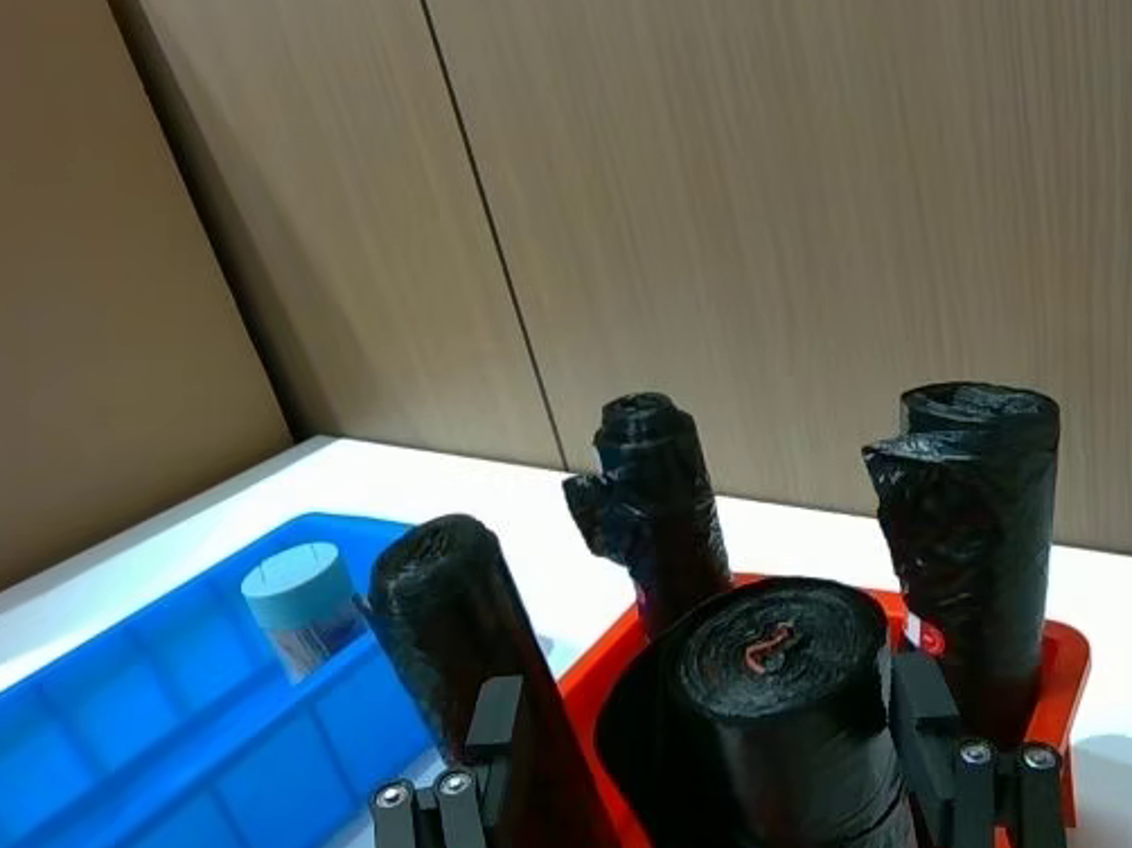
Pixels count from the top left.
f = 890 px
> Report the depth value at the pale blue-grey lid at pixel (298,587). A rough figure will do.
Around 43 centimetres
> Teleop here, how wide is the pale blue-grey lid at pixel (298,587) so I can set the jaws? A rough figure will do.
Around 5 centimetres
